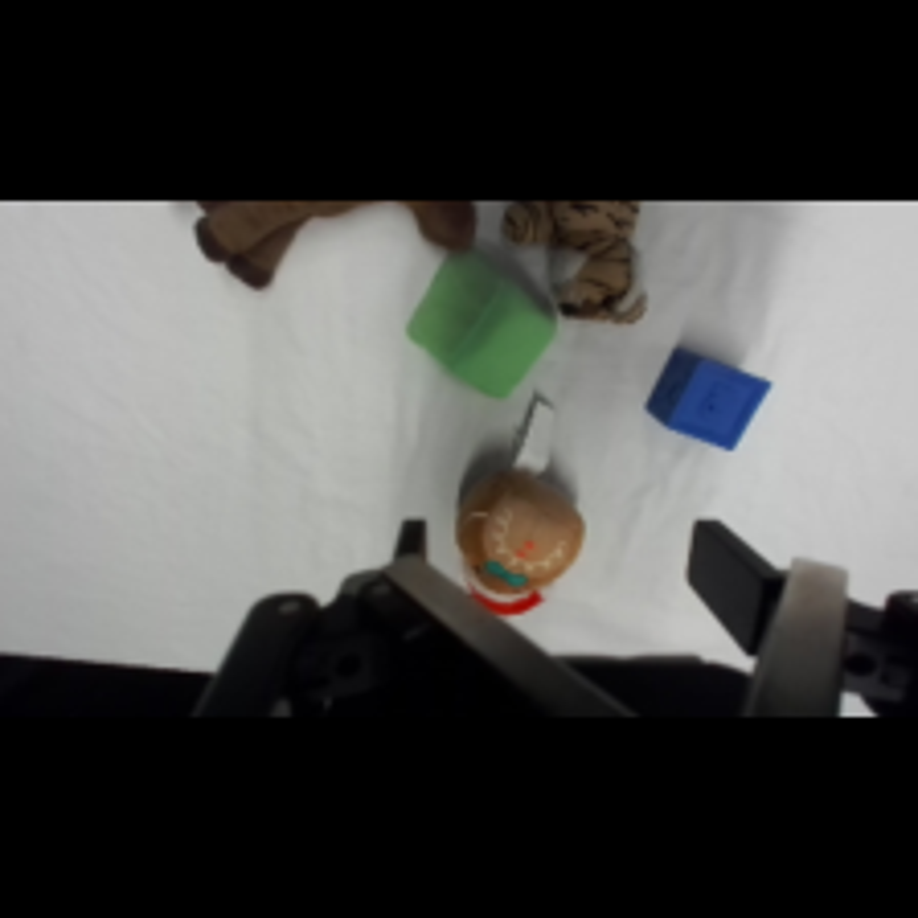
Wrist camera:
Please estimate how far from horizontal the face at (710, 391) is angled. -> approx. 3°
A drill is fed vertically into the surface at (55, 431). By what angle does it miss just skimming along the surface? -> approx. 90°
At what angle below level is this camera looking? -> approx. 70°
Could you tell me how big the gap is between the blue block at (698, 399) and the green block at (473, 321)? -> approx. 3.5 inches
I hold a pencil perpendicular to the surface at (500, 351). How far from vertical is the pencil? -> approx. 41°
